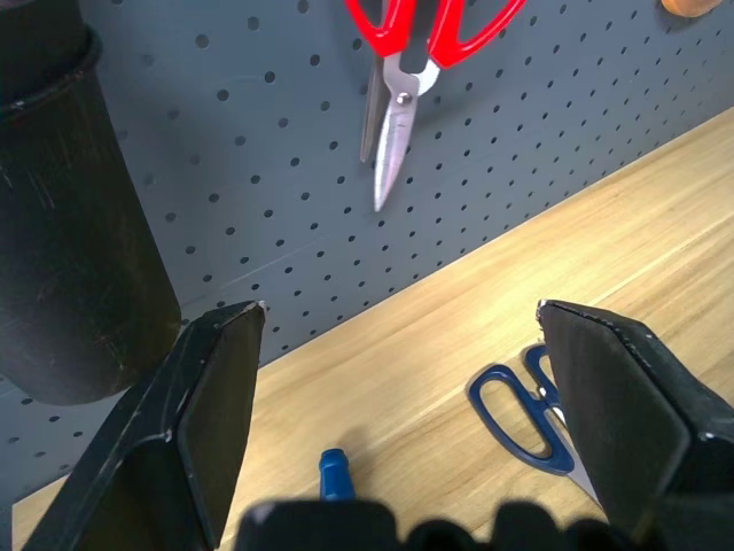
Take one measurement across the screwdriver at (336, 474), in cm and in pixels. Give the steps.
Actual size ≈ 2.0 cm
Edge pixels: (319, 474), (350, 474)
Apparent size = 350 − 319 = 31 px
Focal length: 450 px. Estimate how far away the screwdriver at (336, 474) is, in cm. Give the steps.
Distance from the camera = focal length × actual size / apparent size = 450 × 2.0 / 31 = 29.0 cm
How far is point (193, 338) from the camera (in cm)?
7.7
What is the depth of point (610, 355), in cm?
7.7
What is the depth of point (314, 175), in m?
0.26
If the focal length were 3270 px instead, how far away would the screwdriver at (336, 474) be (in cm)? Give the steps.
Distance from the camera = focal length × actual size / apparent size = 3270 × 2.0 / 31 = 211.0 cm
